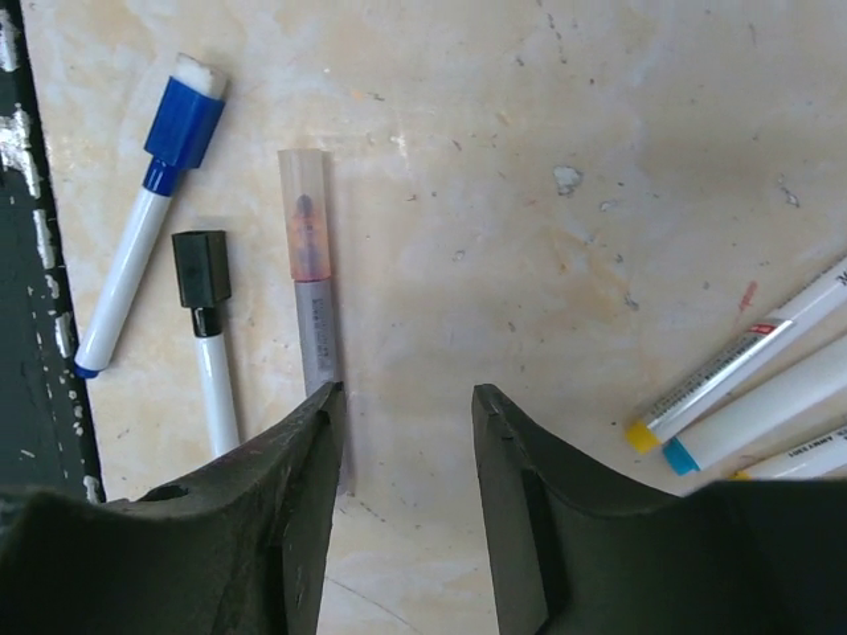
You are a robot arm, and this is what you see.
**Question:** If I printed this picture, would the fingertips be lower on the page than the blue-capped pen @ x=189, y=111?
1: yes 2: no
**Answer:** 1: yes

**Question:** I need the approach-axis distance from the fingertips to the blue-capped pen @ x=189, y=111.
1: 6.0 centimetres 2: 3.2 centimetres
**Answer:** 1: 6.0 centimetres

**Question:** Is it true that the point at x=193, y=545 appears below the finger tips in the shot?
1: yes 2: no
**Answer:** 1: yes

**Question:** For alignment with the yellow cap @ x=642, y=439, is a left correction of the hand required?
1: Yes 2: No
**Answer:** 2: No

